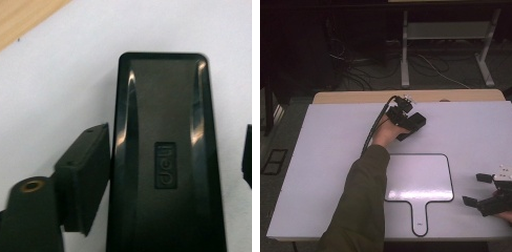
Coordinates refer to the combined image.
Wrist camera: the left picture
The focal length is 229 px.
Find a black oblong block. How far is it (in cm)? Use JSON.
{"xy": [166, 157], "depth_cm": 10.5}
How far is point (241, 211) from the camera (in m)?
0.127
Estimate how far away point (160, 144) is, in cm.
10.7
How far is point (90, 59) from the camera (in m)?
0.159
